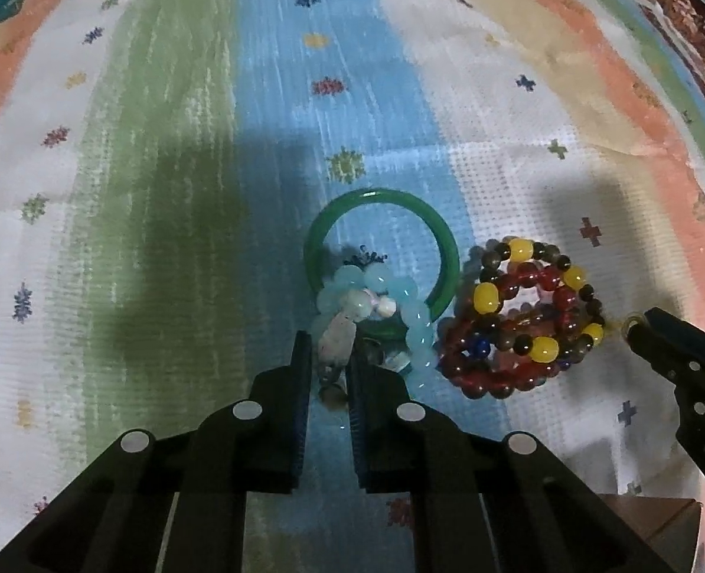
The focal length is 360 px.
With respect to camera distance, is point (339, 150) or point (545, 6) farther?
point (545, 6)

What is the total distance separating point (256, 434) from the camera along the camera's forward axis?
74 millimetres

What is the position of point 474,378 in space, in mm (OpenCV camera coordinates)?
(55, 42, 154)

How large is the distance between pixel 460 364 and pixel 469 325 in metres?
0.019

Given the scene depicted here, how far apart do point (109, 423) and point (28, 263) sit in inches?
4.06

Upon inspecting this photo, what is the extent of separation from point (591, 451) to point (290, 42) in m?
0.320

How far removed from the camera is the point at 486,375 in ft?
0.504

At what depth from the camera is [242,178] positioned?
0.177 meters

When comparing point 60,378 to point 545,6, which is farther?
point 545,6

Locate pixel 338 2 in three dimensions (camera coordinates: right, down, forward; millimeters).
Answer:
(-7, -226, 225)

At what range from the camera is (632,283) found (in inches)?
7.24

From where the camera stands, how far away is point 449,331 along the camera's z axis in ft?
0.543

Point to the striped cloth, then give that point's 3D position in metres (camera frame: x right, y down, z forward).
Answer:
(180, 172), at (-0.092, -0.060, 0.173)

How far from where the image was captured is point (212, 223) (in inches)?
6.62

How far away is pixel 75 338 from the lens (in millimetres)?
138

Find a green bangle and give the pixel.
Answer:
(443, 243)

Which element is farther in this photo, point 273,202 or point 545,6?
point 545,6

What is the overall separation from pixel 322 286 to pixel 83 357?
12.3cm

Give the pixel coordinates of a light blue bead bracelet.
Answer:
[407,299]

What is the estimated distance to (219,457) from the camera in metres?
0.063
